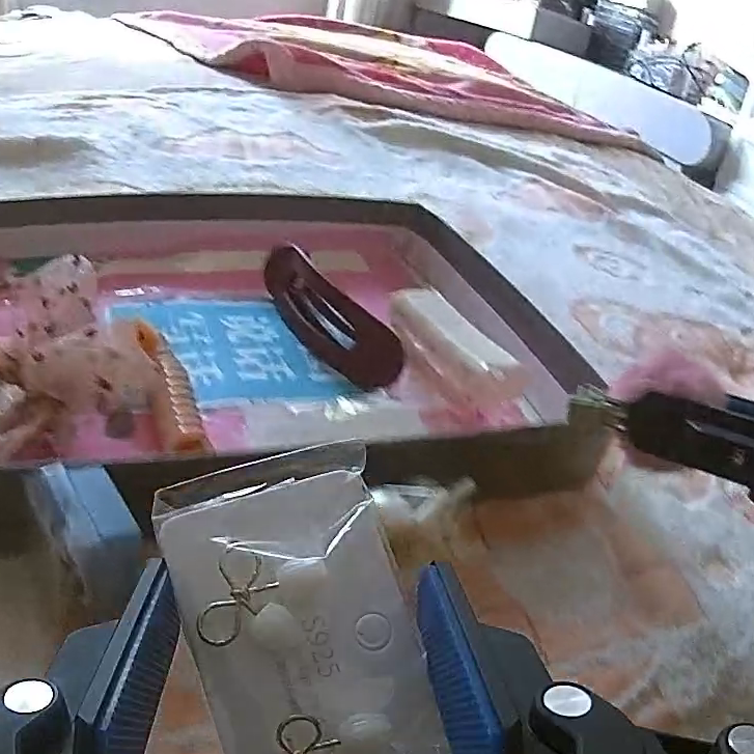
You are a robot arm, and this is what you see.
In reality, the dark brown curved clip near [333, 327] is 3.2 cm wide.
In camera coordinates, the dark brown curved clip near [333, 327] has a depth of 30.5 cm.
